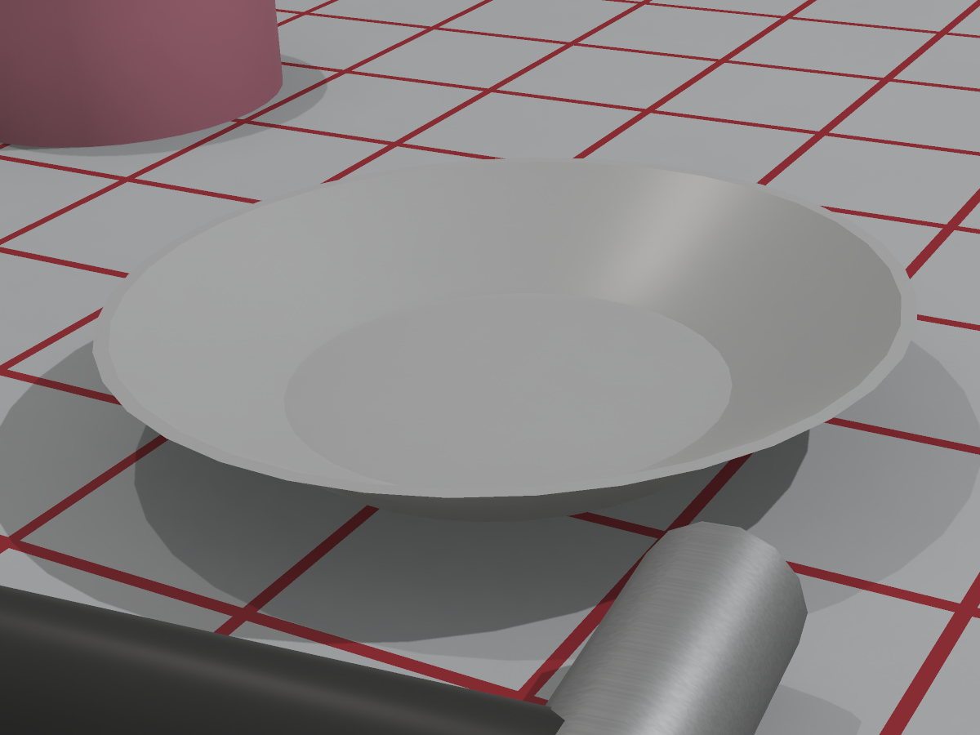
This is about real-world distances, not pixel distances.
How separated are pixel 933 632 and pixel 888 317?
0.253 feet

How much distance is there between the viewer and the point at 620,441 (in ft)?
1.164

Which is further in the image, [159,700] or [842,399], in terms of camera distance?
[842,399]

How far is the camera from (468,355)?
1.286 feet

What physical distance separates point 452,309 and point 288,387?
48mm

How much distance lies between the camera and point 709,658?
25.5 centimetres

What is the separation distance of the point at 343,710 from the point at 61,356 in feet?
0.611

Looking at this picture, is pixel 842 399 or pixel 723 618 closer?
pixel 723 618

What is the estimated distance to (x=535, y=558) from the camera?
1.070 feet

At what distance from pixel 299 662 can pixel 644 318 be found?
0.168 m

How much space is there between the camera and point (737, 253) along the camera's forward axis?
1.339 ft

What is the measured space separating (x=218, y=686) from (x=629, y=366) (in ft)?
0.498

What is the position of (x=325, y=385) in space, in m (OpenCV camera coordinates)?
(-0.034, 0.004, 0.382)

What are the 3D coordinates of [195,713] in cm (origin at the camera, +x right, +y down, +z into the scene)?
(-4.0, 4.7, 25.3)

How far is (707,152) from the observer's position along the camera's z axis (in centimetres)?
51.1

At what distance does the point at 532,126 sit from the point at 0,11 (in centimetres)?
15.4

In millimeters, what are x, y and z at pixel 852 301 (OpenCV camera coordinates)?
(72, -13, 373)

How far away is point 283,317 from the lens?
1.321 feet

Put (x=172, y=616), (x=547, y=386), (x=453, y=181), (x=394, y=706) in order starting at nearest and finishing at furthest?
(x=394, y=706) < (x=172, y=616) < (x=547, y=386) < (x=453, y=181)

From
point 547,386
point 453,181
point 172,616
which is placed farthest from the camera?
point 453,181

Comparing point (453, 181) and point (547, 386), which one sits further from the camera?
point (453, 181)

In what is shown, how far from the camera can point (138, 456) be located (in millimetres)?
367

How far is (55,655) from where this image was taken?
26.4 cm
